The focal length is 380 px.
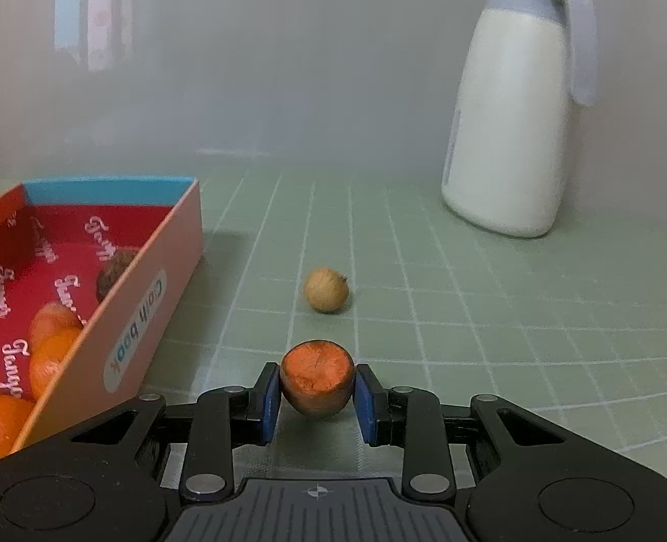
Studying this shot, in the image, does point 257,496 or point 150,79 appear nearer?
point 257,496

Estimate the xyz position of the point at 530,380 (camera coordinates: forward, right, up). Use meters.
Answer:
(0.194, 0.115, -0.062)

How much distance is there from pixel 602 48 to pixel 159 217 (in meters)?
0.549

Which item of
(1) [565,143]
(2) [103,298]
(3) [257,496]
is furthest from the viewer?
(1) [565,143]

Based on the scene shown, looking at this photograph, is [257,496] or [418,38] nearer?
[257,496]

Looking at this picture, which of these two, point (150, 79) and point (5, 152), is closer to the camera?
point (150, 79)

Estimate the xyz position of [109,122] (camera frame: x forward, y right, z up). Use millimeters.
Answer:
(426, -299, 204)

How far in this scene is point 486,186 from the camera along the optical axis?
0.336 meters

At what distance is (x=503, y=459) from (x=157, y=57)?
0.507 meters

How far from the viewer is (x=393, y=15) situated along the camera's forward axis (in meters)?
0.359

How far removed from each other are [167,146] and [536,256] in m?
0.447

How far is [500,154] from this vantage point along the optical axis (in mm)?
315

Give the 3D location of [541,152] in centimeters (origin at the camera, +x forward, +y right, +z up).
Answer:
(30.1, 19.0, 10.8)

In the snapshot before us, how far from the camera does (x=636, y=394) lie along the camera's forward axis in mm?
181

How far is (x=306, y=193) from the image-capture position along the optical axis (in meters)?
0.393

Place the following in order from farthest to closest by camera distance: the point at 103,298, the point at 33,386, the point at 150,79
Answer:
the point at 150,79 → the point at 103,298 → the point at 33,386

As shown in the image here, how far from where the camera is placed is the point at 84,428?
71 millimetres

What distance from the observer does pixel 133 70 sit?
0.392m

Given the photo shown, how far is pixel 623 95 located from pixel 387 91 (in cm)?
33.8

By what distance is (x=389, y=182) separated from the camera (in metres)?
0.441

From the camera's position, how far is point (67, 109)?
1.352 feet

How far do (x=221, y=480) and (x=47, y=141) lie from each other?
1.974ft

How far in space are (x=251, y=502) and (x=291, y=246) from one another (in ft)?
0.820
